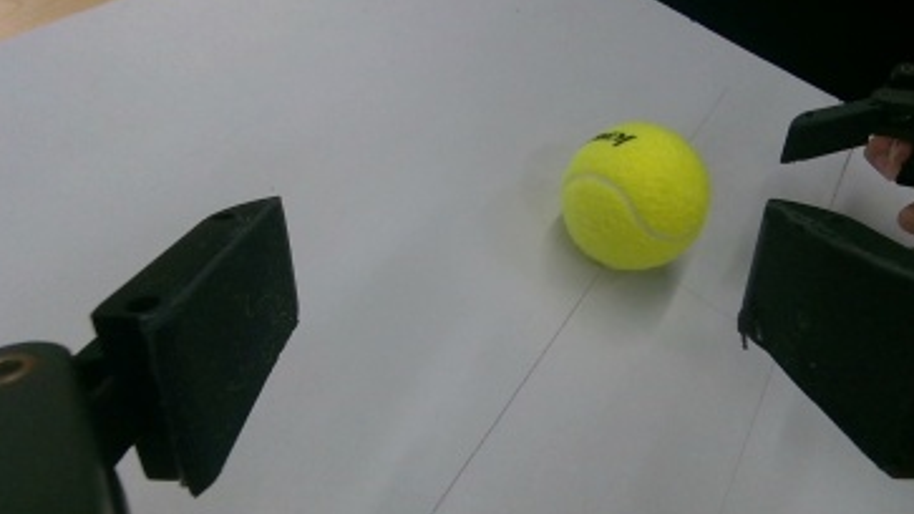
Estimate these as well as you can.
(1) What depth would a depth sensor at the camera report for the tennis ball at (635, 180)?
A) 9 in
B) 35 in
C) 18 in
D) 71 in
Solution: A
